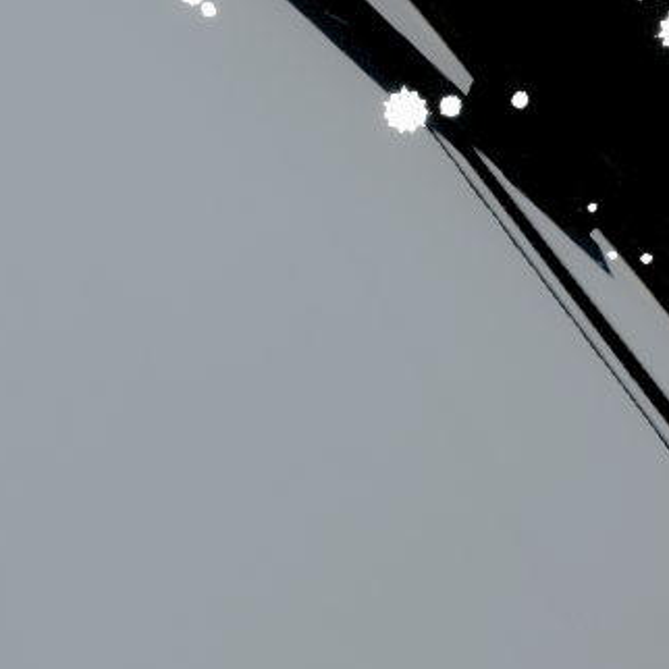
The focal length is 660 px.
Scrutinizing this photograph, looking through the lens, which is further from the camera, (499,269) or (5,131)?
(499,269)

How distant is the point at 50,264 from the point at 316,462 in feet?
6.01

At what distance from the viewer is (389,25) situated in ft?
36.9

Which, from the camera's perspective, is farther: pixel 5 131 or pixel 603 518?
pixel 603 518

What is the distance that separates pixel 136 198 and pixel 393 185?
3.95 metres

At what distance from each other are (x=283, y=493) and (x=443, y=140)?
745 centimetres

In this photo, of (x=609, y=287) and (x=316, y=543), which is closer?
(x=316, y=543)

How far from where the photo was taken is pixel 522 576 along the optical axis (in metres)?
4.79

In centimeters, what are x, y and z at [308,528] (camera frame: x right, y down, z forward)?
(-15, 95, 364)

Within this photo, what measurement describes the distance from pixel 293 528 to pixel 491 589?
155 cm

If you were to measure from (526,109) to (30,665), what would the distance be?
9.29m

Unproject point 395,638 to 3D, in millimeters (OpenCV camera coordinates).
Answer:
(284, 1457, 3671)

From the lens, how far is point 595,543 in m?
5.80

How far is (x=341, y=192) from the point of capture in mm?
6340

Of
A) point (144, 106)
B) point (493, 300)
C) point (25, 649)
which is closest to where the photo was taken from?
point (25, 649)

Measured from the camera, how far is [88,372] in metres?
3.16

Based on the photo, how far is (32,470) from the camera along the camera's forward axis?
107 inches

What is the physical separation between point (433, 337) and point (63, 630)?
397 centimetres

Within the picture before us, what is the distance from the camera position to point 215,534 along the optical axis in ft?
10.5

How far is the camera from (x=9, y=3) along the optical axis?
13.9ft

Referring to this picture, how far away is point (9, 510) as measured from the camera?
2585 millimetres

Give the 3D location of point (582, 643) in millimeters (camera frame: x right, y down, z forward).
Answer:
(1573, 1910, 4857)

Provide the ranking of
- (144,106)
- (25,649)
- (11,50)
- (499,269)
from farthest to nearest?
(499,269), (144,106), (11,50), (25,649)
